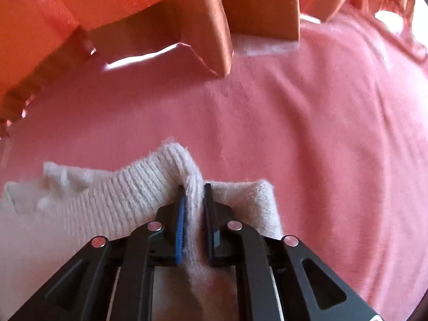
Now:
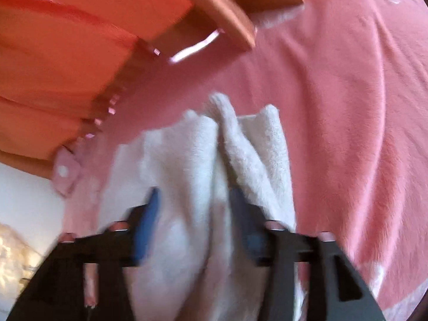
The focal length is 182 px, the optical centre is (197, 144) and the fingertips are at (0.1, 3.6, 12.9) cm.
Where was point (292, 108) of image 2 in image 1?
[287, 175]
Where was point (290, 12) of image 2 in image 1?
[281, 45]
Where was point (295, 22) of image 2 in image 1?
[288, 59]
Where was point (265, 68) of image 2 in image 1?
[245, 109]
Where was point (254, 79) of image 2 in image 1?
[225, 121]
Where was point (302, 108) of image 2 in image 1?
[301, 177]
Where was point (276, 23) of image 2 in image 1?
[261, 52]
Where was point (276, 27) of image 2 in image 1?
[262, 58]
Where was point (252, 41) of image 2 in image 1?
[229, 66]
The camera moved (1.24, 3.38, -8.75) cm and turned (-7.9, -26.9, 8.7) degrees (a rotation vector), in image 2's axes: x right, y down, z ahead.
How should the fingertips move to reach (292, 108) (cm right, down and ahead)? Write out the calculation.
Match in image 1: (287, 175)
Lens distortion: significant, but it mostly cancels in the depth
Without the rotation = (287, 175) rotated by (7.9, 26.9, -8.7) degrees = (442, 129)
Shift in x = 442 - 292 = 150 px
Pixels from centre = 442 - 197 = 245 px
Depth = (focal length * move right - pixels from centre * move ahead) / shift = (182 * 1.24 - 245 * (-8.75)) / 150 = (225.68 - (-2143.75)) / 150 = 2369.43 / 150 = 15.8 cm
Right of the camera ~ 9.3 cm
Down from the camera ~ -3.5 cm
Offset = (right, down, depth) - fingertips = (9.3, -3.5, 15.8) - (0.1, 3.6, 12.9) = (9.2, -7.1, 2.9) cm
Between the fingers? no
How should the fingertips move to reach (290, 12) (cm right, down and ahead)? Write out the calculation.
Match in image 1: (281, 45)
Lens distortion: too large to triangulate
Depth ~ 18.3 cm
Right of the camera ~ 13.3 cm
Down from the camera ~ -18.9 cm
Offset = (right, down, depth) - fingertips = (13.3, -18.9, 18.3) - (0.1, 3.6, 12.9) = (13.2, -22.5, 5.4) cm
Between the fingers? no
